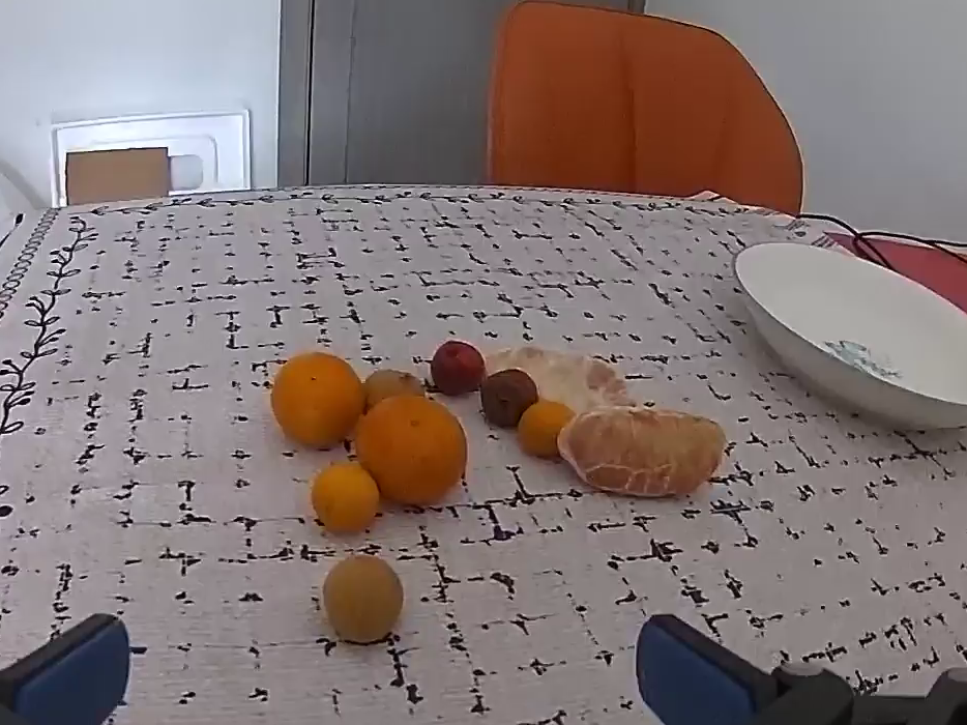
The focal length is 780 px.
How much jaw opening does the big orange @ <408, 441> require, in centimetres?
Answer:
roughly 3.8 cm
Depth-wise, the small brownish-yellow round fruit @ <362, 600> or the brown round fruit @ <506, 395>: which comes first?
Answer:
the small brownish-yellow round fruit
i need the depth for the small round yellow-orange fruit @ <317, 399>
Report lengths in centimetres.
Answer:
roughly 31.1 cm
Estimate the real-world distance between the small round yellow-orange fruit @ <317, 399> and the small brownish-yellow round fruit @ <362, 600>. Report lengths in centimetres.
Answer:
roughly 10.0 cm
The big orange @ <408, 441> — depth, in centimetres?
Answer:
roughly 28.5 cm
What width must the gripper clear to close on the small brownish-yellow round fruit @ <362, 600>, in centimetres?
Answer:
roughly 2.6 cm
